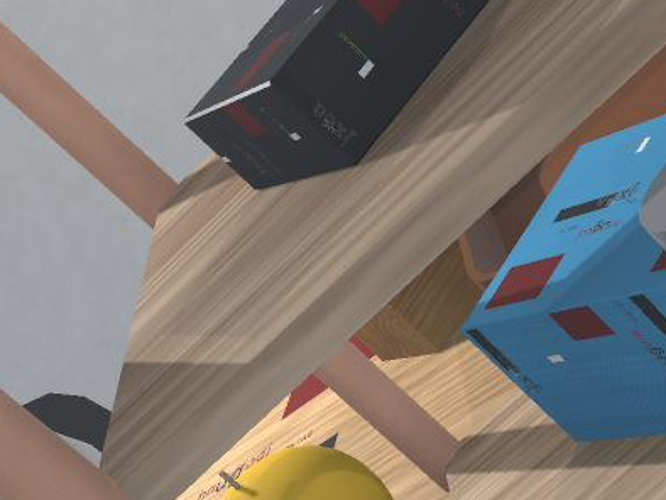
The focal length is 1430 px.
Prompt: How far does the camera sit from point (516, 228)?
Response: 71.7 centimetres

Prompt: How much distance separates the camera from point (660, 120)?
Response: 48.3 centimetres

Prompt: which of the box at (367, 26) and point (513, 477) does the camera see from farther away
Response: point (513, 477)

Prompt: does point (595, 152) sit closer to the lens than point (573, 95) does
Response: no

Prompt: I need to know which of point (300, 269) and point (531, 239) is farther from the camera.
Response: point (531, 239)

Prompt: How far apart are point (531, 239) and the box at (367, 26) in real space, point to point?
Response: 15.9 centimetres

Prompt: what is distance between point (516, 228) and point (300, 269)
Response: 40.3 centimetres

